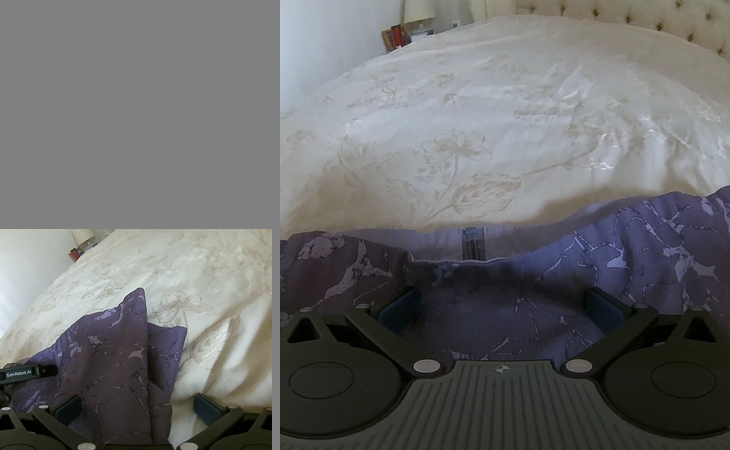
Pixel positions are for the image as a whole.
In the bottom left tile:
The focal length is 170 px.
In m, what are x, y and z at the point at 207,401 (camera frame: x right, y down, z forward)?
(0.045, 0.038, 0.097)

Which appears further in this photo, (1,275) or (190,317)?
(1,275)

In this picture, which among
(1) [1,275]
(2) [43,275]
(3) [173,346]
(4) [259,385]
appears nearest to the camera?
(4) [259,385]

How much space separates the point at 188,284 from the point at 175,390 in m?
0.166

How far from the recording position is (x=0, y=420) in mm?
61

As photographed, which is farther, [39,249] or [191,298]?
[39,249]

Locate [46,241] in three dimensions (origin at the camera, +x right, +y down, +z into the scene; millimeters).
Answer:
(-883, -1008, 1357)

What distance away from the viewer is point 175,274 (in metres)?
0.273

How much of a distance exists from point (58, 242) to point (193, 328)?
182.9 centimetres

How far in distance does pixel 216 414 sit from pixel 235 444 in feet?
0.118

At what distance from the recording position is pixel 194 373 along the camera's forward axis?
13.3cm

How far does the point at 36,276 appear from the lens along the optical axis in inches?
53.87

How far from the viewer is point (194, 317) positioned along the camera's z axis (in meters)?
0.182

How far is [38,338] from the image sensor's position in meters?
0.381

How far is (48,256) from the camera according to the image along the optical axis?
4.620ft

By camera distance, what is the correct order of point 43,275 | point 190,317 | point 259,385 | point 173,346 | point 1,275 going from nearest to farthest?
point 259,385, point 173,346, point 190,317, point 1,275, point 43,275

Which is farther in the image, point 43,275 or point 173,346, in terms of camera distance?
point 43,275

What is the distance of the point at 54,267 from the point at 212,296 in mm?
1703

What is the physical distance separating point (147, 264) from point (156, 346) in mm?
280

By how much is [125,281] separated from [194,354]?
250 mm

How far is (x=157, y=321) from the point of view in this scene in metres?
0.205

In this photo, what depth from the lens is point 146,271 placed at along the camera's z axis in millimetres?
337

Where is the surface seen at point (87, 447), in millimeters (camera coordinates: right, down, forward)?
(-18, 39, 53)
